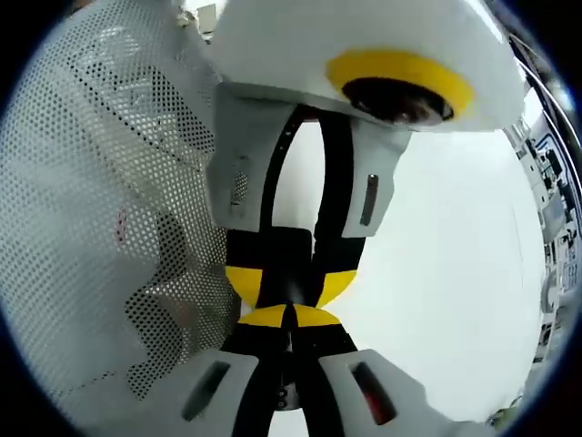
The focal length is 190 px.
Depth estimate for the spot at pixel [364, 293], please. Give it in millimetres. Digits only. 147
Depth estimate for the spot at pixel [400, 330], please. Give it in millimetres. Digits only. 135
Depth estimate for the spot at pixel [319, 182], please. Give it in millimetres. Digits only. 181
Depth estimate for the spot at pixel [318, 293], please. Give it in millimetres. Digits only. 125
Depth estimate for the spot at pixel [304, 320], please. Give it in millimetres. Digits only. 89
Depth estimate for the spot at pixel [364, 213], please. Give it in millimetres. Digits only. 99
